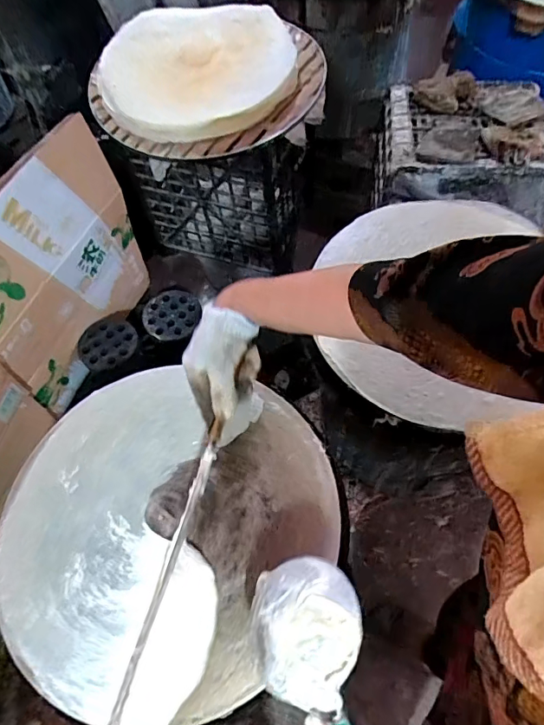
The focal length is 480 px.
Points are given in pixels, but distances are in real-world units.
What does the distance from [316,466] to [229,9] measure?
85.4 centimetres

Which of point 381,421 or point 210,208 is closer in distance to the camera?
point 381,421

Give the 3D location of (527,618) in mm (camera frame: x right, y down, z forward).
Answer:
(108, 108, 202)

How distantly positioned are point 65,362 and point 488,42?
946 millimetres

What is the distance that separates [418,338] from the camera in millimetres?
418

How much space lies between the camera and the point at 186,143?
0.856 meters

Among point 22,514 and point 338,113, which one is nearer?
point 22,514

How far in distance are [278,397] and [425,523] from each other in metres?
0.842

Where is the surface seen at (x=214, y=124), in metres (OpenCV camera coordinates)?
(-0.099, -0.411, 0.835)

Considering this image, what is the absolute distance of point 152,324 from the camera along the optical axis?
80.2 centimetres

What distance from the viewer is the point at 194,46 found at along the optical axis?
902mm

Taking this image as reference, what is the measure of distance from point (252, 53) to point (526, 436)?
2.958 feet

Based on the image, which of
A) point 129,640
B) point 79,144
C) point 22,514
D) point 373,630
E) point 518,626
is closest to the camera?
point 518,626

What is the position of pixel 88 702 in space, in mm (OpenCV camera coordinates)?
(-174, 324, 465)

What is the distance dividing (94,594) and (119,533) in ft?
0.206

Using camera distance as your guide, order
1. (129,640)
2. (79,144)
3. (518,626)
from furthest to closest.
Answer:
1. (79,144)
2. (129,640)
3. (518,626)

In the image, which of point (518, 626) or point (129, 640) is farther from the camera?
point (129, 640)

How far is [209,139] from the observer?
2.762 feet

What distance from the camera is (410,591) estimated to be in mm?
1159

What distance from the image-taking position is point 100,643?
0.486m

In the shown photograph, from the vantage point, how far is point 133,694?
1.482 ft

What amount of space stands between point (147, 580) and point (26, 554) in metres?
0.143

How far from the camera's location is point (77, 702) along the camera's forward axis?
467 millimetres
